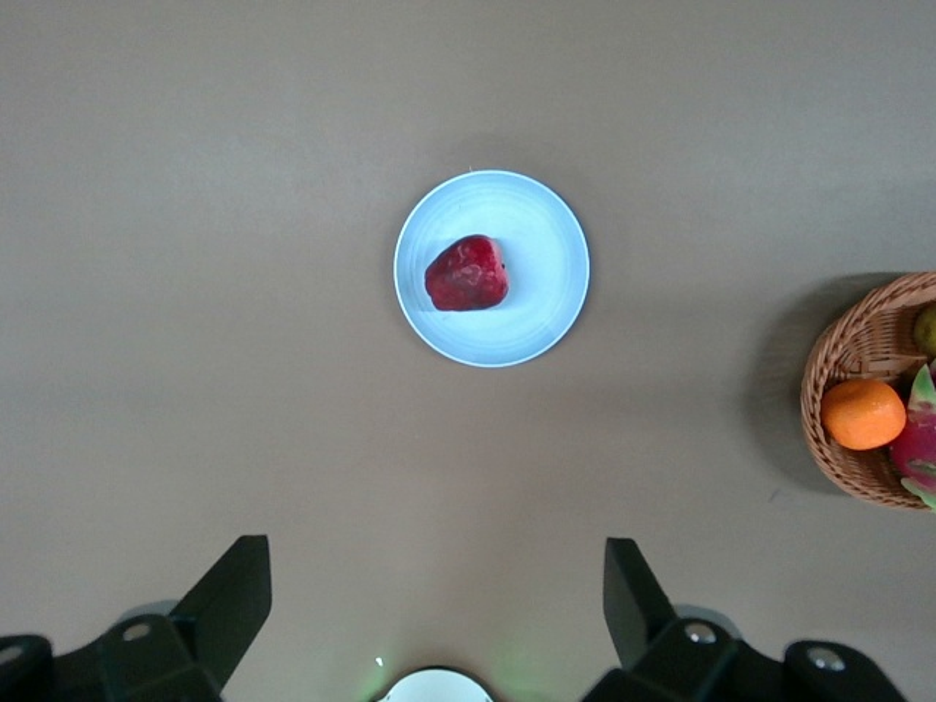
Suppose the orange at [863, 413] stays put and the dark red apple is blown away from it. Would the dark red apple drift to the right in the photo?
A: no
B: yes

A: no

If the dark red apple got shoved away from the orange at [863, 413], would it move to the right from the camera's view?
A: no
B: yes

A: no

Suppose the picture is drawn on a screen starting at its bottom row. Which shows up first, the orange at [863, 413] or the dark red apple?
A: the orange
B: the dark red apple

A: the orange

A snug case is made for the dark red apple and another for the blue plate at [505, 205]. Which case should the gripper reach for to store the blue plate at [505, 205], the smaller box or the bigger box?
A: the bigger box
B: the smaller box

A: the bigger box

